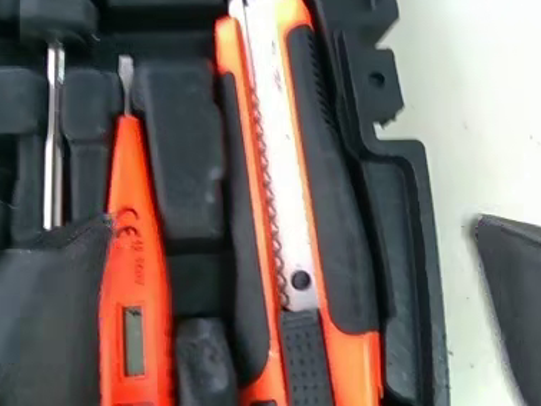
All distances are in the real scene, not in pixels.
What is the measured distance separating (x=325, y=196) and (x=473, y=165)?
6.5 centimetres

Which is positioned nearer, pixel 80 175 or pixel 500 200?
pixel 80 175

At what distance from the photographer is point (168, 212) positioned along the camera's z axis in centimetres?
14.8

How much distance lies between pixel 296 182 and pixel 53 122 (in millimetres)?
67

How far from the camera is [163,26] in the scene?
17.3 cm

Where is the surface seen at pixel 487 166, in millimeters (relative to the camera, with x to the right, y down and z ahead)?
(71, -12, 189)

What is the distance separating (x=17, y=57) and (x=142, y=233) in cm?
6.5

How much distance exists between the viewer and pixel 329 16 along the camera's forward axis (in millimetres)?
167

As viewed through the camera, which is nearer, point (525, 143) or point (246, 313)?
point (246, 313)

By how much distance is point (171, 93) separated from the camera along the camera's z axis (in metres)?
0.155

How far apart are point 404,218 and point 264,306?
44mm

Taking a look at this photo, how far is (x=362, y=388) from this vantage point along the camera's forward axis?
0.139m

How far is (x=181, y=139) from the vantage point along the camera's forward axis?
15.2 cm

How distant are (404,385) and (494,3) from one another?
0.142 metres

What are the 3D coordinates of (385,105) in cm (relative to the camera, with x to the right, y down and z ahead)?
(3.1, -2.7, 15.7)

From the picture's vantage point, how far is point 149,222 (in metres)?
0.146

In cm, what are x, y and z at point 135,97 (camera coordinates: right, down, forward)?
(-3.7, -2.9, 15.5)

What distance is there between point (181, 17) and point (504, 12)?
0.117 meters

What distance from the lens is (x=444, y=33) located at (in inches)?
7.89

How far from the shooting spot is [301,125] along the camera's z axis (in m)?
0.155

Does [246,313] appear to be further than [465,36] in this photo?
No
